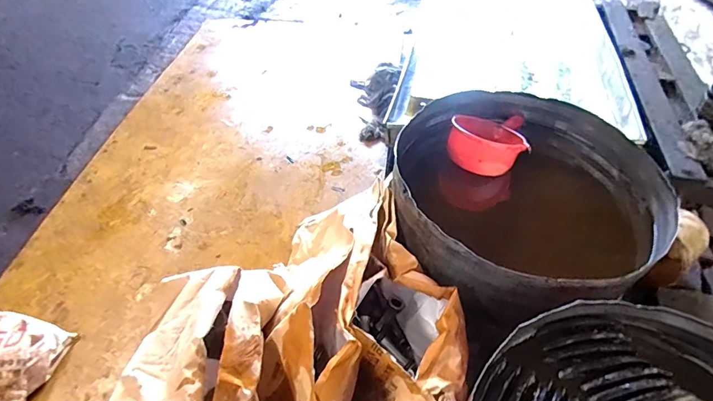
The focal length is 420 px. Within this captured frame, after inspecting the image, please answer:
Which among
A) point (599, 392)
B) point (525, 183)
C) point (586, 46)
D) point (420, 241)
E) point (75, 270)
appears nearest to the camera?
point (599, 392)

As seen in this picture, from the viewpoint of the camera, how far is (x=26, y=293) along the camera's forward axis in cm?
106.7

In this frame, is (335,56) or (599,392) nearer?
(599,392)

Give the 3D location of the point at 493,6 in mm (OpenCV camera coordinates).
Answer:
(525, -742, 1594)

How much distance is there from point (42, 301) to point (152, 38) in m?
1.172

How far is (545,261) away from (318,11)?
146.3cm

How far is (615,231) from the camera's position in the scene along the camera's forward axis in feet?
3.054

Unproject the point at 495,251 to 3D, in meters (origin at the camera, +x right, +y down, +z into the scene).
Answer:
(0.357, 0.130, 1.072)

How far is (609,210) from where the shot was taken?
3.064 feet

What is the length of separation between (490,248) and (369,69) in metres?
0.861

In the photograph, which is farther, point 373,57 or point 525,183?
point 373,57

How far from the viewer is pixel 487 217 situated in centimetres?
106.2

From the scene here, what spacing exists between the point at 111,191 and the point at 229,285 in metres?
0.721

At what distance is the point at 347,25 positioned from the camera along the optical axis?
1815 millimetres

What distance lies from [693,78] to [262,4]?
169.2 cm

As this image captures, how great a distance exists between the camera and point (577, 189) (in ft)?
3.156

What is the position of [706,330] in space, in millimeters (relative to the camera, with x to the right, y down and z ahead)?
(533, 198, 635)

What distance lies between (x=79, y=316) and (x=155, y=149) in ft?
1.932

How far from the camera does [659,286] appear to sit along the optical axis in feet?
3.065

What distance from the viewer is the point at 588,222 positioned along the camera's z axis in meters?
0.962

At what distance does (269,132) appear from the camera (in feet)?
4.666

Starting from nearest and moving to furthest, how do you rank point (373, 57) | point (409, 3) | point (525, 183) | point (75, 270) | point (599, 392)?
point (599, 392) < point (525, 183) < point (75, 270) < point (373, 57) < point (409, 3)
